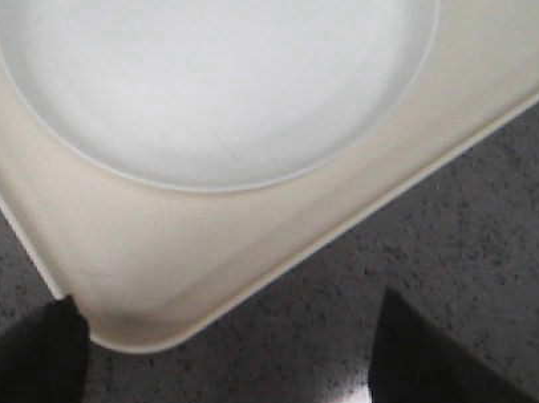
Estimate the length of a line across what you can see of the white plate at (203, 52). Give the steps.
True size ≈ 17.6 cm
Opposite edges: (1, 52), (425, 52)
Size in the image = 425 - 1 = 424 px
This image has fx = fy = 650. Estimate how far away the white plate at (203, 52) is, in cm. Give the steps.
Distance from the camera = focal length × true size / size in the image = 650 × 17.6 / 424 = 27.0 cm
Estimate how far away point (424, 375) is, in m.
0.10
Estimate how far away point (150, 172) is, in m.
0.27
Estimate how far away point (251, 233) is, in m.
0.26
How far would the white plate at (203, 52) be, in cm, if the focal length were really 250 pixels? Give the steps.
Distance from the camera = focal length × true size / size in the image = 250 × 17.6 / 424 = 10.4 cm
